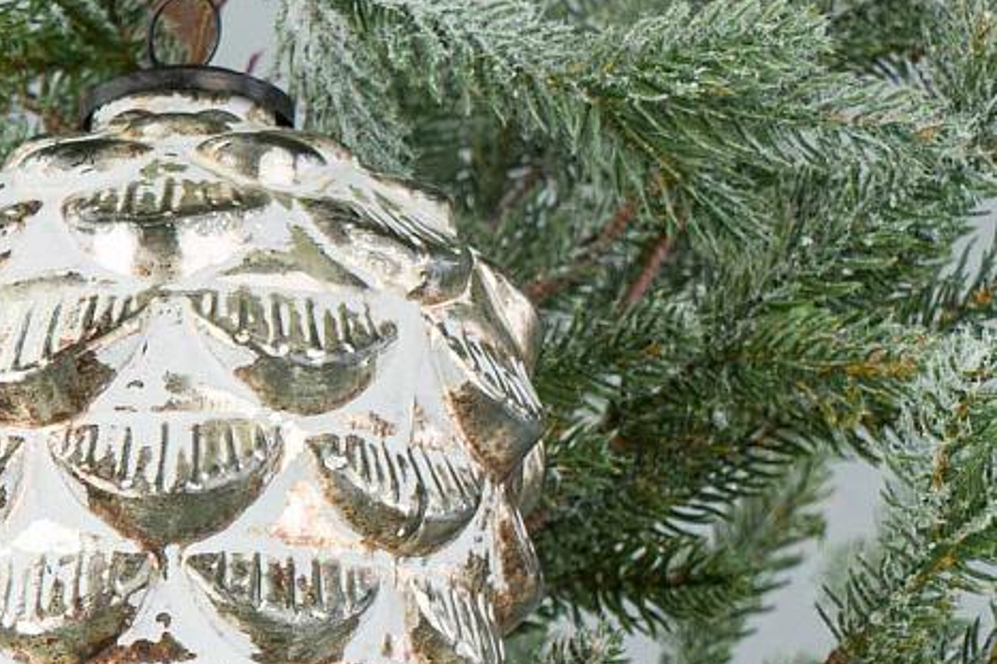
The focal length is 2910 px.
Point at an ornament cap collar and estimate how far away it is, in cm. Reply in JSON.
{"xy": [191, 86], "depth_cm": 48.5}
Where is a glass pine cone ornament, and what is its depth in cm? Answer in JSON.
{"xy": [180, 628], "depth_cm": 44.1}
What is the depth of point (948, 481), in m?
0.474
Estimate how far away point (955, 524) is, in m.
0.478
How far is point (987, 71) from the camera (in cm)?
51.4
